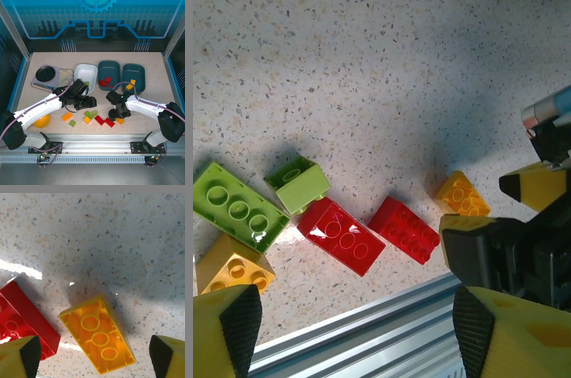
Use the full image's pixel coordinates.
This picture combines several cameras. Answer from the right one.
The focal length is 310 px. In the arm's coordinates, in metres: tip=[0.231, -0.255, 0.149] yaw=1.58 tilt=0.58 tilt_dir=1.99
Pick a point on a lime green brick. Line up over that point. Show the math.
Lime green brick: at (234, 206)
Where the gripper would land: (258, 199)
Offset right in the image ≈ -0.015 m
Offset up in the image ≈ -0.003 m
Image right, in the arm's axes = (cos(yaw), sin(yaw)) = (cos(1.58), sin(1.58)) = (-0.009, 1.000)
Image up, in the arm's axes = (-sin(yaw), cos(yaw)) = (-1.000, -0.009)
Move = offset right * image right + offset up * image up = -0.015 * (-0.009, 1.000) + (-0.003) * (-1.000, -0.009) = (0.003, -0.015) m
Target = tip + move = (0.231, -0.255) + (0.003, -0.015) = (0.234, -0.270) m
Distance to move = sqrt(0.003^2 + (-0.015)^2) = 0.015 m
Lined up before the move (within 0.02 m)? 0.015 < 0.02, so yes
